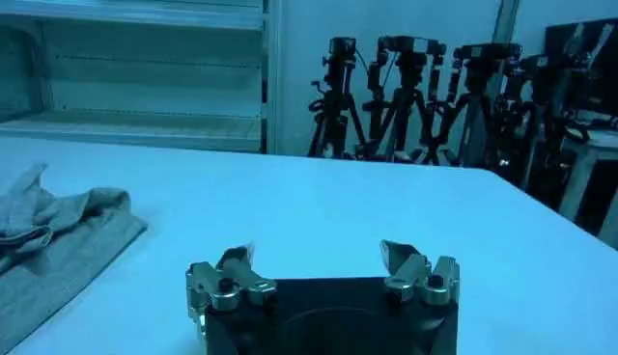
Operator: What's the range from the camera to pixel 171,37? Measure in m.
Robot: 1.250
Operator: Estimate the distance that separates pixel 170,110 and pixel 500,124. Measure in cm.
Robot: 131.3
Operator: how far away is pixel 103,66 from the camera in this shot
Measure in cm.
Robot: 127.4
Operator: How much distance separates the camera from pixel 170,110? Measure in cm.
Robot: 134.4
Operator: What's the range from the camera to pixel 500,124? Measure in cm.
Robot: 118.1
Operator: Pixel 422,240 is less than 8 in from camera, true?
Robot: no
